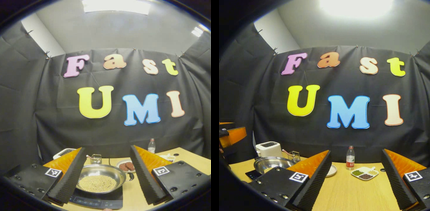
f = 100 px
(1) please estimate depth for pixel 322,81
[1] 35 cm [2] 92 cm [3] 21 cm [4] 56 cm
Solution: [2] 92 cm
(2) So which is further, the divided dish at 365,173 or pixel 372,100?
[1] pixel 372,100 [2] the divided dish at 365,173
Solution: [1] pixel 372,100
(3) Tell me how far into the scene pixel 295,68 sits, measured from the camera.
[1] 233 cm [2] 346 cm [3] 157 cm [4] 106 cm
Solution: [4] 106 cm
(4) Distance from the divided dish at 365,173 to pixel 322,81?
[1] 163 cm [2] 91 cm [3] 51 cm [4] 291 cm
Solution: [2] 91 cm
(5) What's the camera's distance to pixel 422,148?
[1] 22 cm [2] 45 cm [3] 11 cm
Solution: [2] 45 cm
(6) What's the as-the-crow-flies distance from pixel 372,100 to pixel 295,68?
[1] 28 cm [2] 51 cm [3] 91 cm
Solution: [3] 91 cm
(7) For pixel 388,36 and pixel 341,122, whose distance to the camera is larger?
[1] pixel 341,122 [2] pixel 388,36
Solution: [2] pixel 388,36
